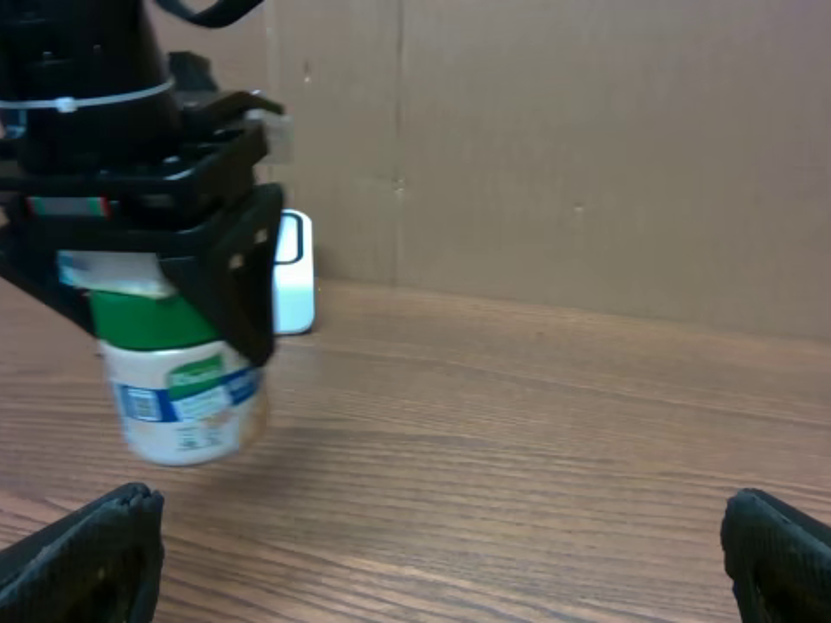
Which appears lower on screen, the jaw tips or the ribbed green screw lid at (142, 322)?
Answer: the jaw tips
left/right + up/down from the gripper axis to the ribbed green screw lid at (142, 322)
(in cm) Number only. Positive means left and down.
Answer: (12.2, 2.4)
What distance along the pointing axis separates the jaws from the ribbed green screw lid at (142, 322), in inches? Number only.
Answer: 4.8
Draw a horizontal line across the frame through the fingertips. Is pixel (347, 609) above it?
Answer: no
